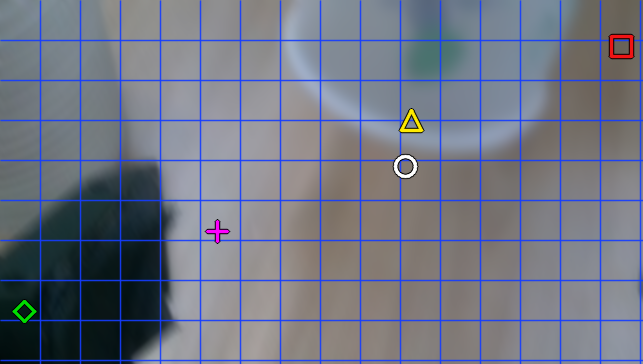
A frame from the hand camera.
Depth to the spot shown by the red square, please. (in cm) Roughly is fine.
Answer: About 27 centimeters.
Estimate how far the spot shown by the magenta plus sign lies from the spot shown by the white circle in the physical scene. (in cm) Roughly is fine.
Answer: About 7 centimeters.
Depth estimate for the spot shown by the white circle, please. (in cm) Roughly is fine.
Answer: About 23 centimeters.
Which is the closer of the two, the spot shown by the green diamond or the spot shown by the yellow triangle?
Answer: The spot shown by the green diamond.
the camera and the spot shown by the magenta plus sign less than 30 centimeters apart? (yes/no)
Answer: Yes.
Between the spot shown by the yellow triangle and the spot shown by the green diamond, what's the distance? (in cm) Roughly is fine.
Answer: About 8 centimeters.
